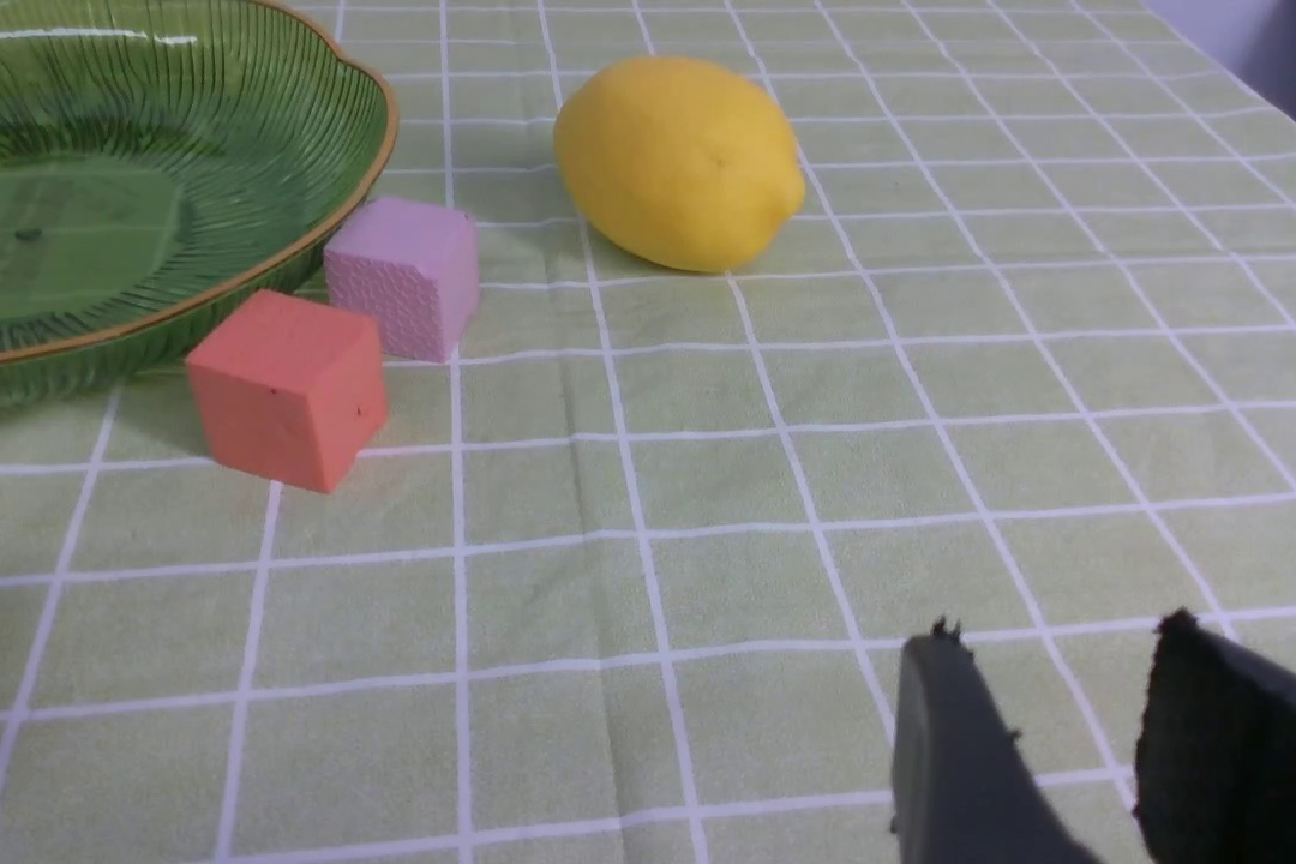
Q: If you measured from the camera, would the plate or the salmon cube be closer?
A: The closer one is the salmon cube.
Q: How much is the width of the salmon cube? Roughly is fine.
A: Roughly 6 cm.
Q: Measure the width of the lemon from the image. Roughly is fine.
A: Best guess: 8 cm.
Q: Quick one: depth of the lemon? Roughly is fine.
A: The camera is 35 cm from the lemon.
